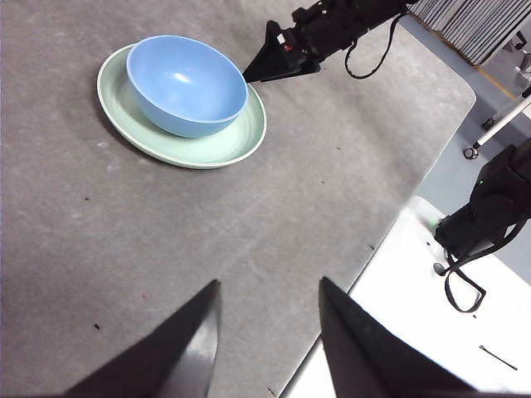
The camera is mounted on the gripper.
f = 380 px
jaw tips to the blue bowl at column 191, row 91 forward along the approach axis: 39.9cm
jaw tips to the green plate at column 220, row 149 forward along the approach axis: 34.9cm
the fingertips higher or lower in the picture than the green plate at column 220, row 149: Lower
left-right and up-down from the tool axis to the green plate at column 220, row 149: 6.4cm to the left, then 3.3cm down
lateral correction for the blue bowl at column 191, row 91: Left
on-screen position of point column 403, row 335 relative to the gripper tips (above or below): Below
